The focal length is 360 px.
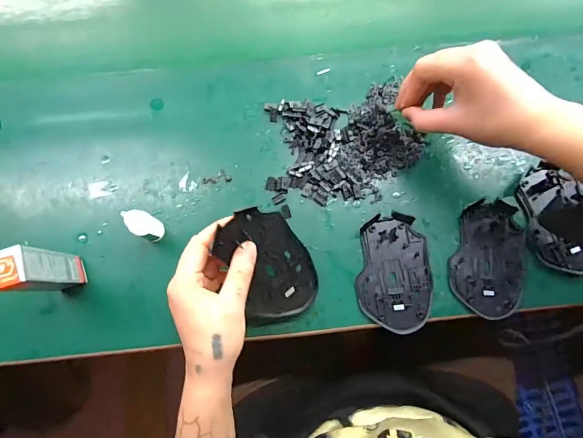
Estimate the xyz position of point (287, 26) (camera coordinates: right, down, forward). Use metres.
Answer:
(-0.005, -0.219, 0.429)

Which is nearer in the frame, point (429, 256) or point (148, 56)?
point (429, 256)

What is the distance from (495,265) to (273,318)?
23.3 centimetres

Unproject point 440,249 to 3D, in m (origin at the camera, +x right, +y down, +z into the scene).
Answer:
(0.154, 0.032, 0.378)

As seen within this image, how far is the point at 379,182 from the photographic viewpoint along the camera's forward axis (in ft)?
1.278

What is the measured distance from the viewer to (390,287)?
0.365m

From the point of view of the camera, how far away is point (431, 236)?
381 mm

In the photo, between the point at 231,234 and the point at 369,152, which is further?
the point at 369,152

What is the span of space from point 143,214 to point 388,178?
24.8 centimetres

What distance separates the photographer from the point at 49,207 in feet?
1.229

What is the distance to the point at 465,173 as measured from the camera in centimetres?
39.5

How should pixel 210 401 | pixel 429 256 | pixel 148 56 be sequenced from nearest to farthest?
1. pixel 210 401
2. pixel 429 256
3. pixel 148 56

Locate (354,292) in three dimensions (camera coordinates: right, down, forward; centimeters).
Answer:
(6.3, 7.4, 36.4)

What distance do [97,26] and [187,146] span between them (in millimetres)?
180

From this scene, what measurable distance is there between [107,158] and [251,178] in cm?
15.3

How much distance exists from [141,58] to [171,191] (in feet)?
0.510

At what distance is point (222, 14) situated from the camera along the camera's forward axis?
16.98 inches

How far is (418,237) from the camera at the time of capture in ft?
1.236

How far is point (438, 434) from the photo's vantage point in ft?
1.099

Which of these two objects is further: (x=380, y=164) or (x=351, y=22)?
(x=351, y=22)

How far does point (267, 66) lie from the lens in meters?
0.416

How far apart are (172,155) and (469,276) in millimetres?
331

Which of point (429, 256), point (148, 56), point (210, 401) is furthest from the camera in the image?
point (148, 56)
